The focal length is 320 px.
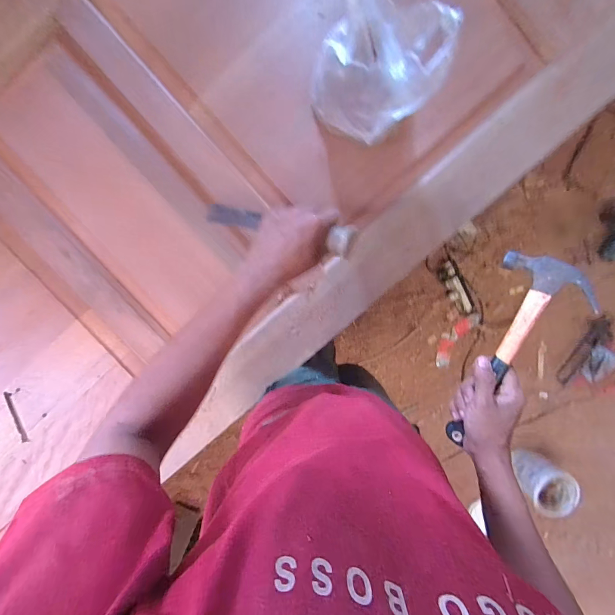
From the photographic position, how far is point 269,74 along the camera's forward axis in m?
0.544

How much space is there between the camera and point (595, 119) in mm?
1341

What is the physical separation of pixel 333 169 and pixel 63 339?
0.587 m

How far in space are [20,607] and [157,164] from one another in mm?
583

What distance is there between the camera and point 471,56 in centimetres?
55.2

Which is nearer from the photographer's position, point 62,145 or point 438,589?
point 438,589

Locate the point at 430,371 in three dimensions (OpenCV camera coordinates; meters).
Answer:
(0.572, 0.296, 1.573)

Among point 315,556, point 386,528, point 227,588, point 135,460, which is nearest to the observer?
point 227,588

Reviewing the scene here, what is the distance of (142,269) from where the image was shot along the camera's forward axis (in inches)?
22.79

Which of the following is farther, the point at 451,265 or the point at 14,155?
the point at 451,265

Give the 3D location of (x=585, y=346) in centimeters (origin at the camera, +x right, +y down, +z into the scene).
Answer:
(125.1, 16.9, 154.9)

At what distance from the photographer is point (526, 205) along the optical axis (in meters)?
1.509

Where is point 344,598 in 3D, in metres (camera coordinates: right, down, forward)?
(0.019, 0.152, 0.176)

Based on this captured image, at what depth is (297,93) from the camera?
0.544 m

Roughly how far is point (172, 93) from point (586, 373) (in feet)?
6.382

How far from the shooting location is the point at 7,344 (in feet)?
1.938

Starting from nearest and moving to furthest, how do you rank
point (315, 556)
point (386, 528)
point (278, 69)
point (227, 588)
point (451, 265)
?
point (227, 588), point (315, 556), point (386, 528), point (278, 69), point (451, 265)

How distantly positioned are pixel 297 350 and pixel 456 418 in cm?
27.3

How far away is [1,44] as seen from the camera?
1.719ft

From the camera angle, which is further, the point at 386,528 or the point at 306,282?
the point at 306,282

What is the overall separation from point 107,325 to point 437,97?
2.344 ft

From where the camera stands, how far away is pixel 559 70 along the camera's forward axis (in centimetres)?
56.3

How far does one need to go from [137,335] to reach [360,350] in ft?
3.410
